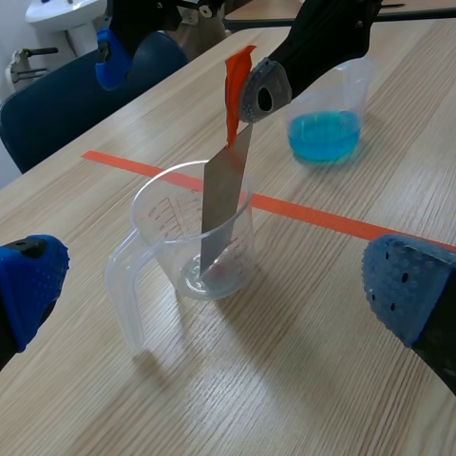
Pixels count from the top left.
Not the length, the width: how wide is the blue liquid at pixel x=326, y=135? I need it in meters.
Around 0.073m, I'd say.

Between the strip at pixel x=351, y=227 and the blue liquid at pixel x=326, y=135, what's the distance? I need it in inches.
The distance is about 4.3in.

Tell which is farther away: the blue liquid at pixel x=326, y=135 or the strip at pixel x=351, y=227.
My answer is the blue liquid.

